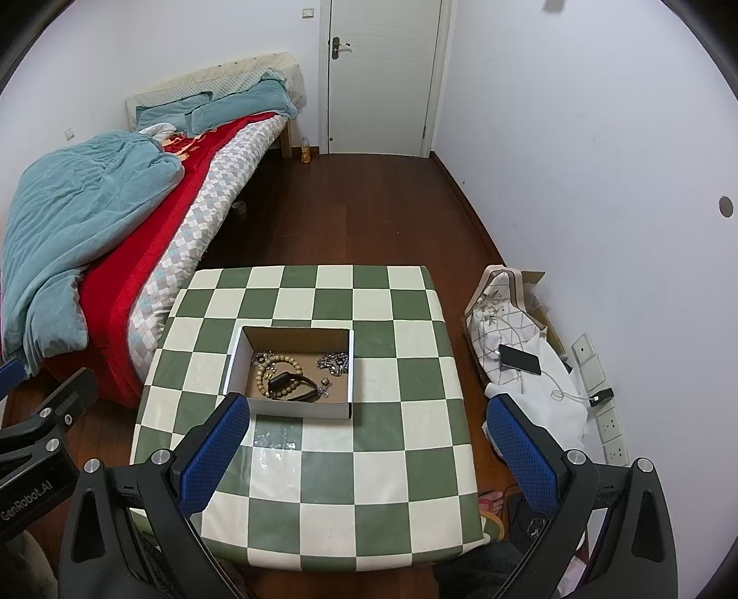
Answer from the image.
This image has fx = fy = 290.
nearer the camera? the spot at (389, 280) or the spot at (310, 373)

the spot at (310, 373)

how far away is the spot at (389, 280) from the spot at (423, 190)
Use feet.

approximately 4.7 ft

whats closer to the camera the spot at (384, 500) or the spot at (423, 190)

the spot at (384, 500)

Taking depth into account, what's the distance between the spot at (332, 134) and the spot at (384, 500)? Use feet.

approximately 7.7 ft

